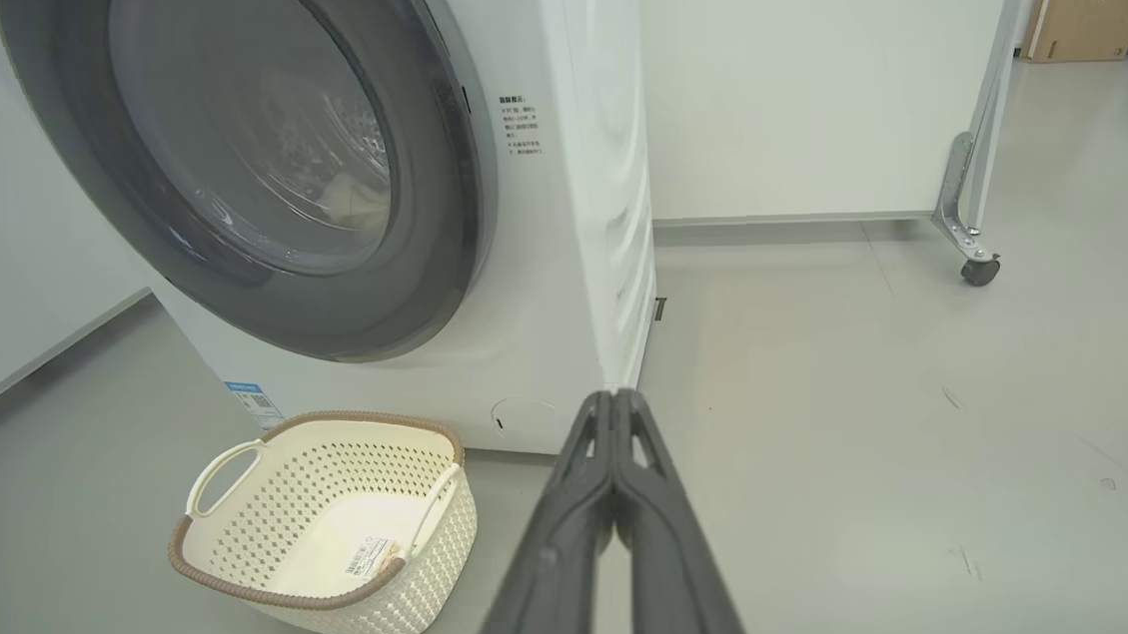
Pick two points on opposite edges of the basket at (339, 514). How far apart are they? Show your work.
Actual span ≈ 31.2 cm
Opposite edges: (210, 464), (463, 562)
Span in the image = √((463 − 210)² + (562 − 464)²) = 271 px
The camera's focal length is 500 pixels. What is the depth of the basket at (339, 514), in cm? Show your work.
Distance from the camera = focal length × actual span / span in the image = 500 × 31.2 / 271 = 57.6 cm
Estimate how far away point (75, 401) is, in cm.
97.7
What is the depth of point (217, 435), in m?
0.83
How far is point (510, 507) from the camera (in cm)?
63.8
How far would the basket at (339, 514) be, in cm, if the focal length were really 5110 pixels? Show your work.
Distance from the camera = focal length × actual span / span in the image = 5110 × 31.2 / 271 = 588.3 cm
